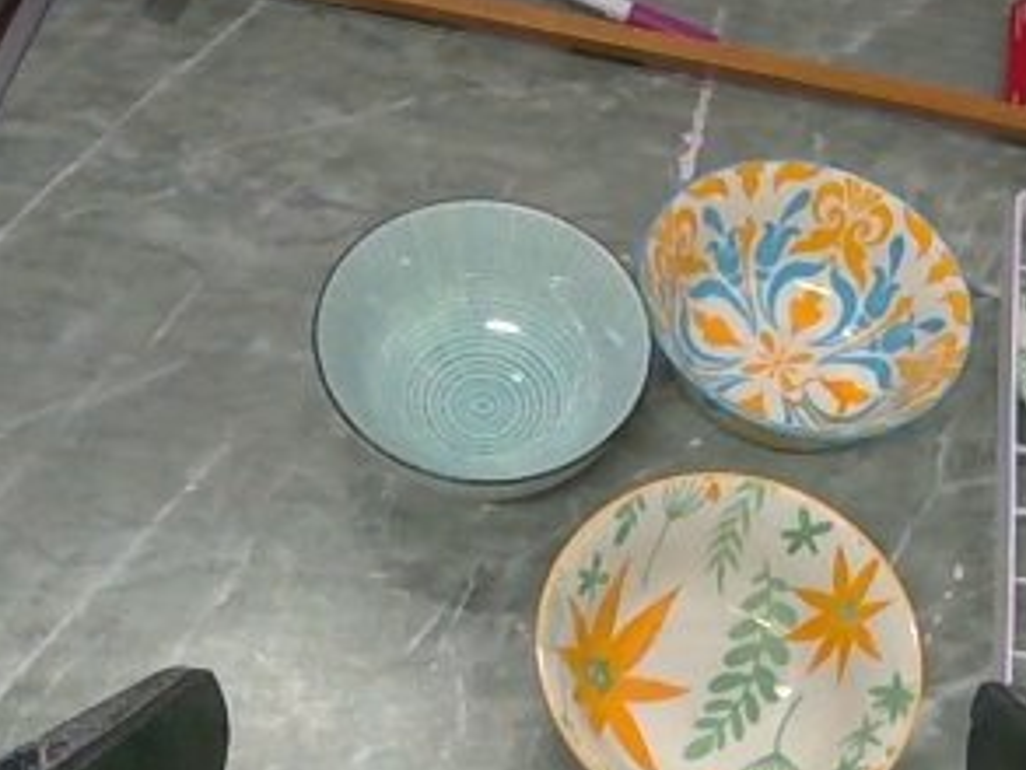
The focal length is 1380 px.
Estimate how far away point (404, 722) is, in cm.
45.3
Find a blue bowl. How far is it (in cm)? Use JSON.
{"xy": [477, 337], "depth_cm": 48.6}
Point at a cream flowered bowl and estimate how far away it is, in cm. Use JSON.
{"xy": [726, 635], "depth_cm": 47.0}
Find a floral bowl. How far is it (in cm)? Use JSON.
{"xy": [810, 302], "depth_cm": 53.6}
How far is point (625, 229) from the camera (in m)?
0.557
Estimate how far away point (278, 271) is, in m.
0.527
